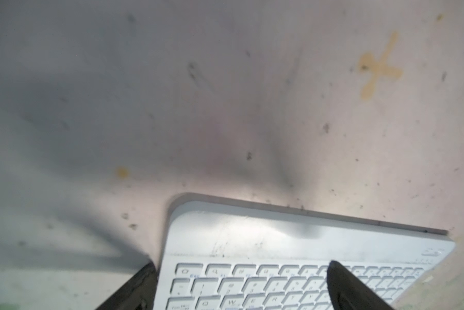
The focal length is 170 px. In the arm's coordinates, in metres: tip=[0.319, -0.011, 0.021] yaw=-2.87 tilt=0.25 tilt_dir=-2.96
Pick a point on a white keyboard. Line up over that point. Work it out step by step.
White keyboard: pixel (251, 257)
Going straight down, the gripper lands at: (239, 253)
Offset right in the picture ≈ 0.007 m
Offset up in the picture ≈ -0.005 m
Picture right, in the arm's axes = (cos(yaw), sin(yaw)) = (cos(-2.87), sin(-2.87)) = (-0.963, -0.268)
Picture up, in the arm's axes = (-sin(yaw), cos(yaw)) = (0.268, -0.963)
Move = offset right * picture right + offset up * picture up = 0.007 * (-0.963, -0.268) + (-0.005) * (0.268, -0.963) = (-0.008, 0.003) m
Goal = tip + move = (0.319, -0.011) + (-0.008, 0.003) = (0.311, -0.008) m
Distance to move = sqrt((-0.008)^2 + 0.003^2) = 0.009 m
Lined up to begin with (within 0.02 m)? 0.009 < 0.02, so yes
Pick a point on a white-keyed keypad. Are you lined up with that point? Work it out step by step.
White-keyed keypad: pixel (207, 286)
Going straight down, the gripper lands at: (239, 253)
Offset right in the picture ≈ -0.021 m
Offset up in the picture ≈ -0.023 m
Picture right, in the arm's axes = (cos(yaw), sin(yaw)) = (cos(-2.87), sin(-2.87)) = (-0.963, -0.268)
Picture up, in the arm's axes = (-sin(yaw), cos(yaw)) = (0.268, -0.963)
Move = offset right * picture right + offset up * picture up = -0.021 * (-0.963, -0.268) + (-0.023) * (0.268, -0.963) = (0.014, 0.028) m
Goal = tip + move = (0.319, -0.011) + (0.014, 0.028) = (0.333, 0.017) m
Distance to move = sqrt(0.014^2 + 0.028^2) = 0.031 m
Lined up (within 0.02 m)? 0.031 >= 0.02, so no
